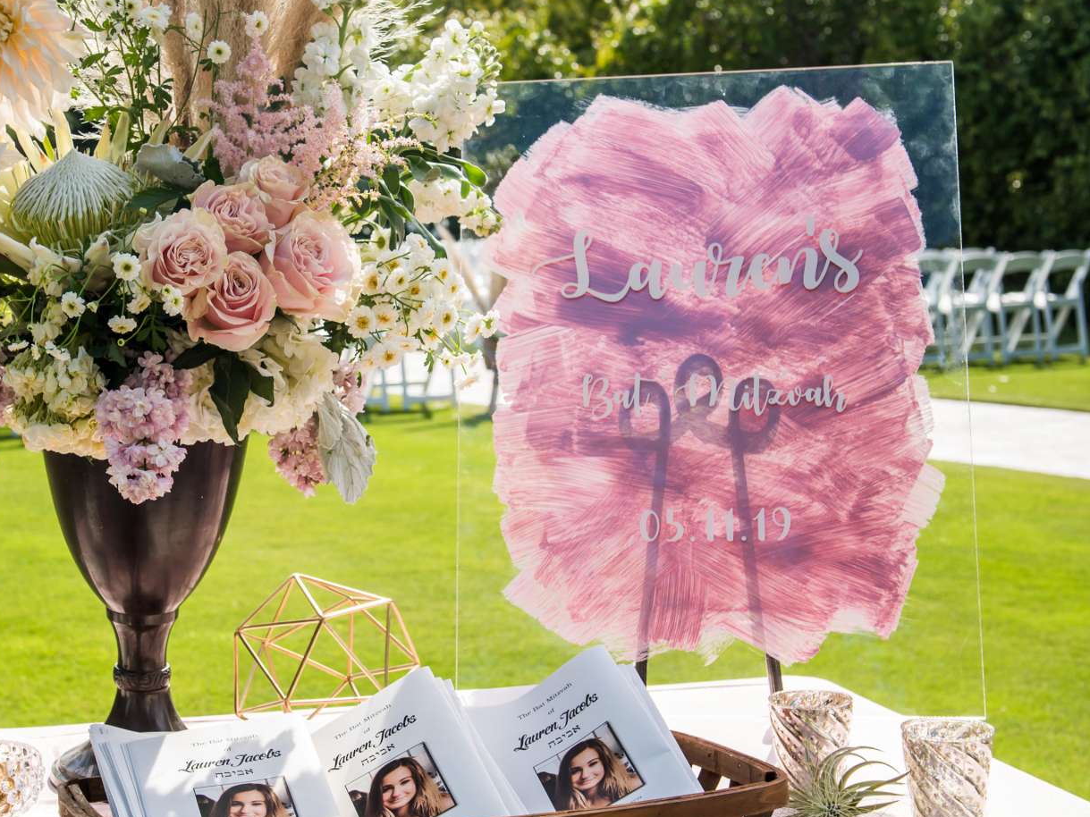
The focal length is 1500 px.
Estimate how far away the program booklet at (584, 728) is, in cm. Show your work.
Edges: (510, 785), (659, 712)
Real size ≈ 16.7 cm
Size in the image = √((659 − 510)² + (785 − 712)²) = 166 px
Distance = focal length × real size ÷ size in the image = 1500 × 16.7 ÷ 166 = 150.9 cm
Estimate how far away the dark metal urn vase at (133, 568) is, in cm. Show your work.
Edges: (185, 456), (183, 728)
Real size ≈ 29.3 cm
Size in the image = √((185 − 183)² + (728 − 456)²) = 272 px
Distance = focal length × real size ÷ size in the image = 1500 × 29.3 ÷ 272 = 161.6 cm
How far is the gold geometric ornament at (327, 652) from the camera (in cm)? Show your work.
Edges: (234, 659), (421, 660)
Real size ≈ 25.8 cm
Size in the image = √((421 − 234)² + (660 − 659)²) = 187 px
Distance = focal length × real size ÷ size in the image = 1500 × 25.8 ÷ 187 = 207.0 cm
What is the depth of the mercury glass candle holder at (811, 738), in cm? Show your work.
Edges: (797, 689), (797, 788)
Real size ≈ 10.7 cm
Size in the image = 788 − 689 = 99 px
Distance = focal length × real size ÷ size in the image = 1500 × 10.7 ÷ 99 = 162.1 cm
